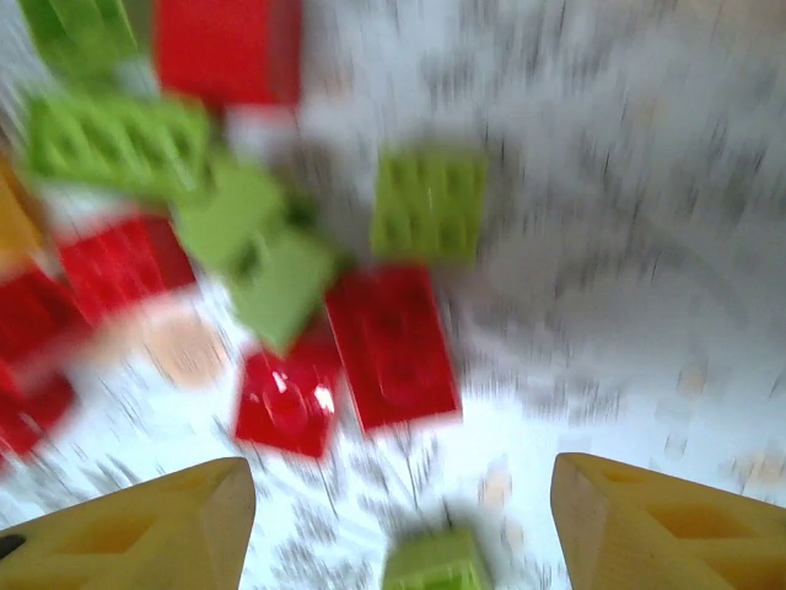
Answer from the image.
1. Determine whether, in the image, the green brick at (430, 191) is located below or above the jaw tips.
above
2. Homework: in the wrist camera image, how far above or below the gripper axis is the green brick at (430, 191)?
up 1.6 inches
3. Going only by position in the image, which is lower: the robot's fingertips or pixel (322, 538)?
pixel (322, 538)
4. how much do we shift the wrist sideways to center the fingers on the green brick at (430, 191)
right 0.4 inches
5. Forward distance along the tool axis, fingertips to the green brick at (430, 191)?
about 2.7 inches
